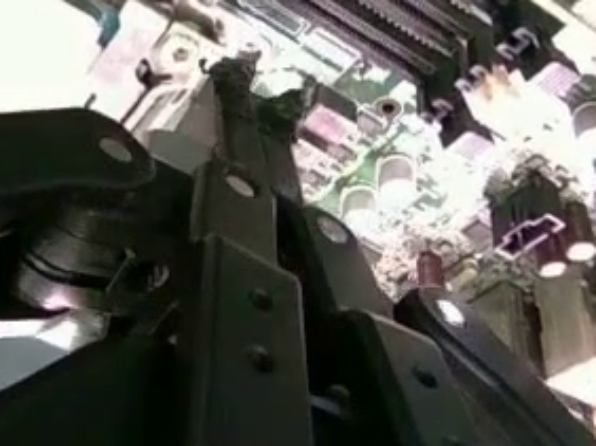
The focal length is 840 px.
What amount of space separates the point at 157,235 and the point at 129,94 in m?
0.073

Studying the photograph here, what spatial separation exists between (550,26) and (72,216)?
93 mm

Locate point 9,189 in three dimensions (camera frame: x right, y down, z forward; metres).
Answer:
(-0.033, -0.004, 0.092)

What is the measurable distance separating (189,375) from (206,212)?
0.035 metres

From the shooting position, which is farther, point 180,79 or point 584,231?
point 584,231

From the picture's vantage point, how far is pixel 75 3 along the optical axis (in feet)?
0.512

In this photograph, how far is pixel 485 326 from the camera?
12.7 centimetres

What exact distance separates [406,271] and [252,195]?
0.103 m

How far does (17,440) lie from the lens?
0.226 ft

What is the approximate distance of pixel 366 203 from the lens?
0.637 ft

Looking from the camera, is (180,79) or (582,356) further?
(582,356)

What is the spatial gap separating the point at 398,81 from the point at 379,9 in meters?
0.018

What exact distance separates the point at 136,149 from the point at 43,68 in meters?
0.065

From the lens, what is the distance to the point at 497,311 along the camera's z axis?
218mm

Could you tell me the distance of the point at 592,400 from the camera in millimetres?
205

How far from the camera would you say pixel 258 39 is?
16.8cm

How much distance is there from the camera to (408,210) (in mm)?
204

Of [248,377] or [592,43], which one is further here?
[592,43]

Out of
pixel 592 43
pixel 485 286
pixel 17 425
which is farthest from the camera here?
pixel 485 286

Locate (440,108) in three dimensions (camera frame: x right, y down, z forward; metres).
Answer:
(0.026, -0.022, 0.162)

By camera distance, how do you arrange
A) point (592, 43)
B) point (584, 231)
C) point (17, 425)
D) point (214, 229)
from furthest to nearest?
point (584, 231)
point (592, 43)
point (214, 229)
point (17, 425)

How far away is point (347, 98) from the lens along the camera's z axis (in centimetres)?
18.0

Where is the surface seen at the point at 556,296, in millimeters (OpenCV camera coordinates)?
(60, 17, 212)
